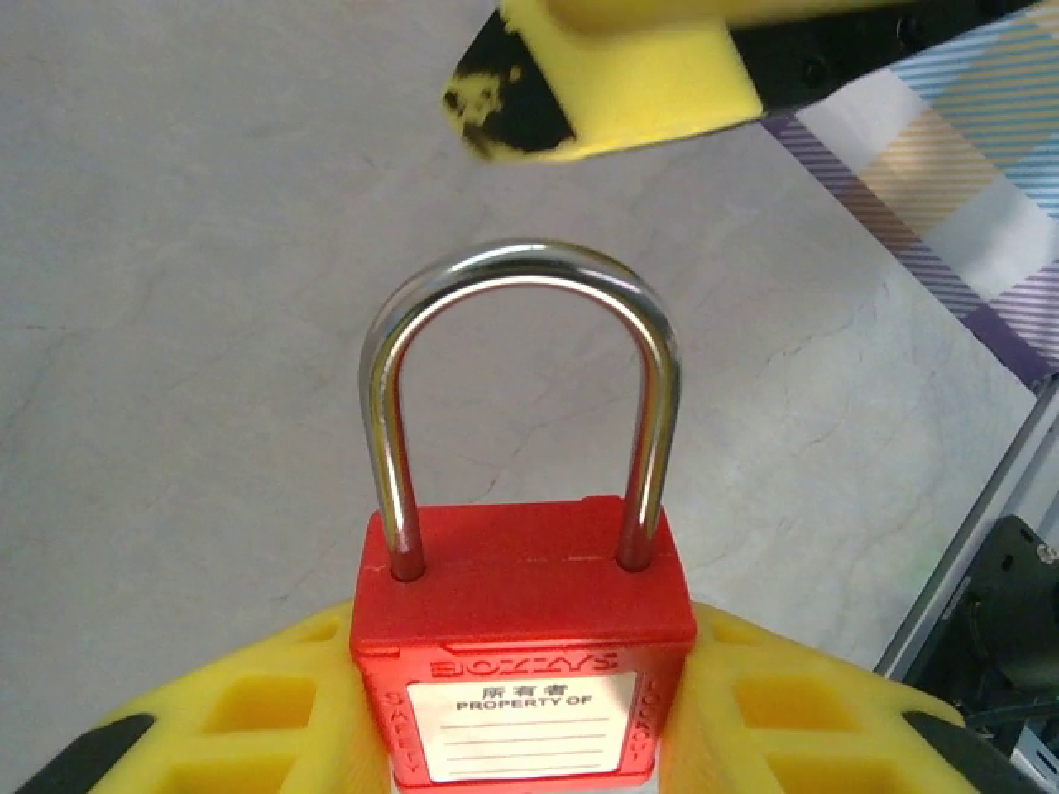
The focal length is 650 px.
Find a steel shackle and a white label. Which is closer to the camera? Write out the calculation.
Steel shackle: pixel (520, 263), depth ≈ 5.9 cm
White label: pixel (493, 728), depth ≈ 8.0 cm
Comparison: 5.9 < 8.0
Closer to the camera: steel shackle
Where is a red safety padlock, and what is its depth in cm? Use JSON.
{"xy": [520, 660], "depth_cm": 7.3}
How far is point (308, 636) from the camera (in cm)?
8.0
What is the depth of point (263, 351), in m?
0.367
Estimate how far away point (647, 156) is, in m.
0.542
